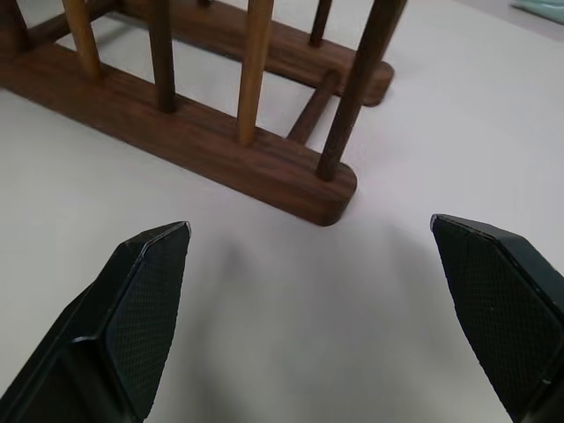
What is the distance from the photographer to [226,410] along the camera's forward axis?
0.106 meters

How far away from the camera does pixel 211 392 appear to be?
108mm

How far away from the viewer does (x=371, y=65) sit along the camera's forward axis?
0.115 metres

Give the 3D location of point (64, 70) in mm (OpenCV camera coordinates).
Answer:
(-103, -68, 166)

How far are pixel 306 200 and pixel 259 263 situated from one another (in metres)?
0.033

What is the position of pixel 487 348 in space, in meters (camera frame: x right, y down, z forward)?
(0.046, 0.030, 0.076)

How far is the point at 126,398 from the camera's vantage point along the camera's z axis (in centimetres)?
6.3

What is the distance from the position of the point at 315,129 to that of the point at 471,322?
0.141m

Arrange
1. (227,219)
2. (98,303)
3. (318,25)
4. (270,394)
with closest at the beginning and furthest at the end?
(98,303) → (270,394) → (227,219) → (318,25)

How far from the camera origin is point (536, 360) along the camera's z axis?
61 mm

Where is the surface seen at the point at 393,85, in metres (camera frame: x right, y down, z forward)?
(0.083, -0.091, 0.249)

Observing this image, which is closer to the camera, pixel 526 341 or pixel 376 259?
pixel 526 341

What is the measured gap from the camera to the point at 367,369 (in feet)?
0.382

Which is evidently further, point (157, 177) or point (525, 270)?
point (157, 177)

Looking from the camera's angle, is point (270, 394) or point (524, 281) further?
point (270, 394)

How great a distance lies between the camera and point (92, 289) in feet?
0.210

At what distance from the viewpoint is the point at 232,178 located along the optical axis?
0.517 ft

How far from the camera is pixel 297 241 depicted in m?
0.151

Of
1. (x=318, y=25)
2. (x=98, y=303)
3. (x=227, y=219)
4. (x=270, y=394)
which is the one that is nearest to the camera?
(x=98, y=303)

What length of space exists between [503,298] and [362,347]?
6.1 cm

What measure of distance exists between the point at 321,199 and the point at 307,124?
5.3 centimetres

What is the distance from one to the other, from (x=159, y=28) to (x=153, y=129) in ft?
0.138

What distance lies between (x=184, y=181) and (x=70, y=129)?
0.235ft
